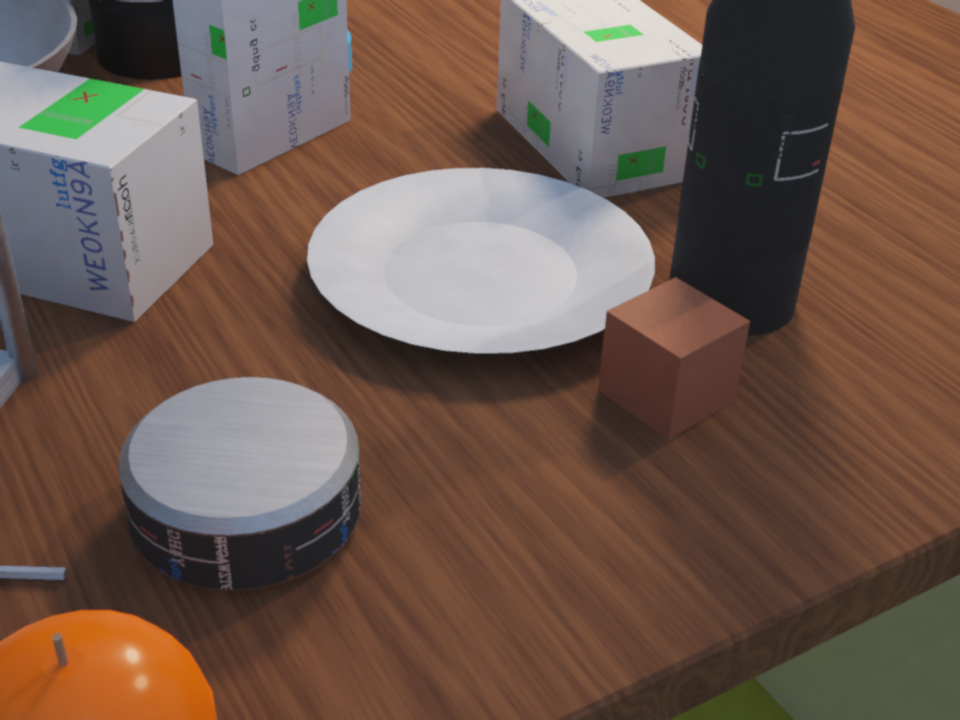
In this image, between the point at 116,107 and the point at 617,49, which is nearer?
the point at 116,107

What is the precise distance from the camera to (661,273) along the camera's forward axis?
620mm

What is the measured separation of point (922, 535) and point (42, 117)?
406 millimetres

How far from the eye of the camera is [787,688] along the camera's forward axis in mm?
1336

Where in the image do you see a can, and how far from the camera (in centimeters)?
[241,483], 43.9 centimeters

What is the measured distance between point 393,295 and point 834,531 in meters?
0.226

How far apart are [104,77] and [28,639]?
0.514m

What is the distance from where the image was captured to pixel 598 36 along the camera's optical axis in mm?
666

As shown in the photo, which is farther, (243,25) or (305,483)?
(243,25)

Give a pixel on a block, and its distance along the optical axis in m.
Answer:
(672,356), 0.498 m

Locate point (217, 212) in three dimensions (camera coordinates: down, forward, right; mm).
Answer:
(-76, 654, -134)

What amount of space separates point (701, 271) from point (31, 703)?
1.138 ft

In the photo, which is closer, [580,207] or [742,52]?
[742,52]

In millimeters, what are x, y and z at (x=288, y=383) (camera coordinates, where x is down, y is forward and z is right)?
(9, 485, -73)

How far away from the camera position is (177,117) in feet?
1.867

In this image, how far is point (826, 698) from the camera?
1.280 meters

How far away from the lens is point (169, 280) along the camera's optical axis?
595mm

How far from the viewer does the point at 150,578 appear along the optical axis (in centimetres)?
45.0

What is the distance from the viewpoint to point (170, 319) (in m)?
0.577
